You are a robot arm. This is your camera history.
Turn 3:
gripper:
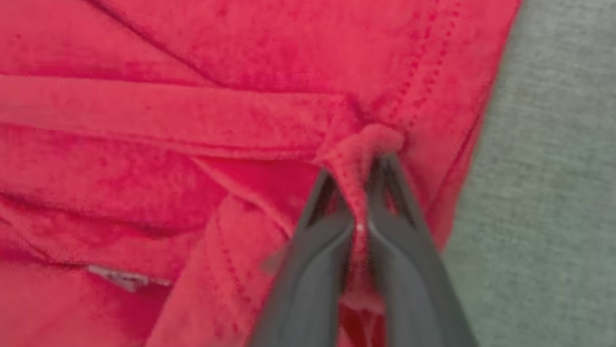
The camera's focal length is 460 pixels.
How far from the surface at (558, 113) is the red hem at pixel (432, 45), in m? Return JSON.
{"value_m": 0.035}

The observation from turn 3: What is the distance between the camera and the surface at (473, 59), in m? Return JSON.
{"value_m": 0.106}

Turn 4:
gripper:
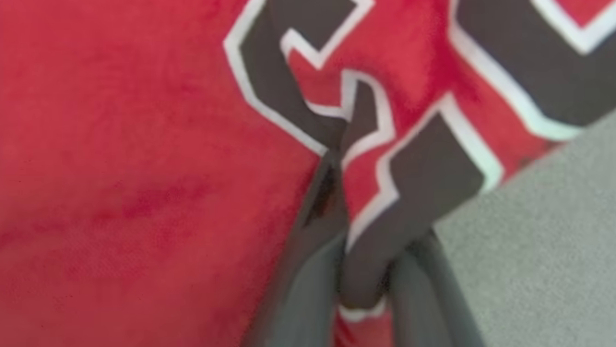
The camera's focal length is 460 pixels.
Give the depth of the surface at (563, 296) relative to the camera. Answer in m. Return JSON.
{"value_m": 0.226}

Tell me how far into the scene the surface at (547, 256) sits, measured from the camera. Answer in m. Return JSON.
{"value_m": 0.216}

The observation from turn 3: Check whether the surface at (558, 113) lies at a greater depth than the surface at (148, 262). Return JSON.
{"value": false}

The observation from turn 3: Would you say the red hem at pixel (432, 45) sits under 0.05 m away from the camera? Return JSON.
{"value": false}

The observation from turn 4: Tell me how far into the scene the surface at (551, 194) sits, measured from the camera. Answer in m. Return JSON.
{"value_m": 0.211}

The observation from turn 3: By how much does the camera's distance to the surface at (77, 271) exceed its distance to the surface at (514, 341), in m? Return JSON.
{"value_m": 0.031}

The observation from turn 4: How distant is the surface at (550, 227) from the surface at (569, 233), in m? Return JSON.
{"value_m": 0.015}

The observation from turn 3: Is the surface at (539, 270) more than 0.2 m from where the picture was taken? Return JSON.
{"value": false}

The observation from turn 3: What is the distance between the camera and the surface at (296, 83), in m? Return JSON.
{"value_m": 0.118}

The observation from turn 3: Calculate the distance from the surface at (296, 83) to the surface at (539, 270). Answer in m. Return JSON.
{"value_m": 0.078}

